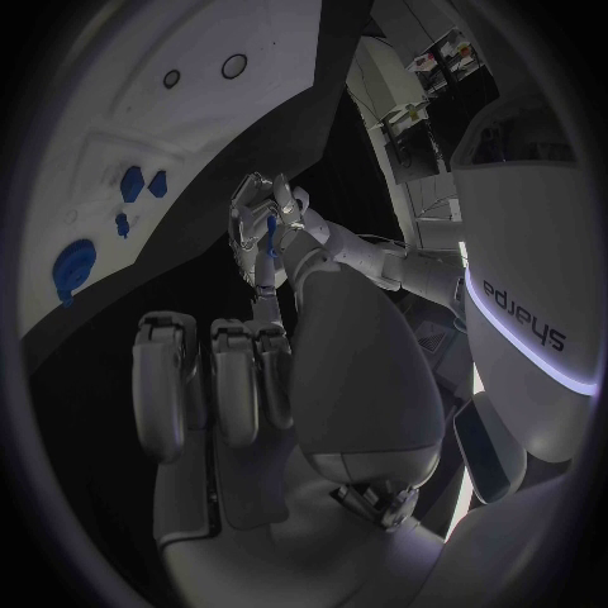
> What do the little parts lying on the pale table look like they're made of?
Blue plastic
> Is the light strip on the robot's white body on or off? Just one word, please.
On
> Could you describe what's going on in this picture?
A humanoid robot is seen from a camera by one of its own hands, with large grey fingers in the foreground and its other hand holding a small blue part. Several more blue parts lie on a pale work surface to the left. The room is dim, with equipment and shelving in the background.
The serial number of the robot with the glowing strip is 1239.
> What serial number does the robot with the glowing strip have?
1239
> How far is the point located at column 215, row 127 from where the picture was taken?
Roughly 13.0 cm from the viewpoint.
> If I drew a straight line from the surface at column 222, row 169 to the point located at column 215, row 127, how long would it be?
Roughly 10.3 cm.
